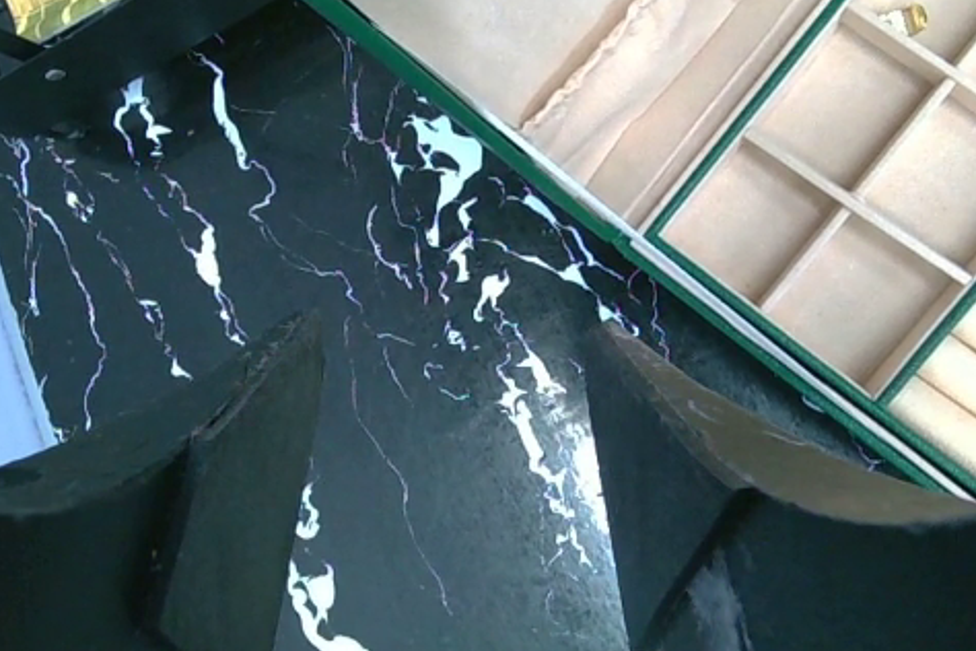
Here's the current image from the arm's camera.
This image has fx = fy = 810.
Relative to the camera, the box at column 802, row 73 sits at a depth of 10.6 inches.
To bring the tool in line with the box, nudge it right.
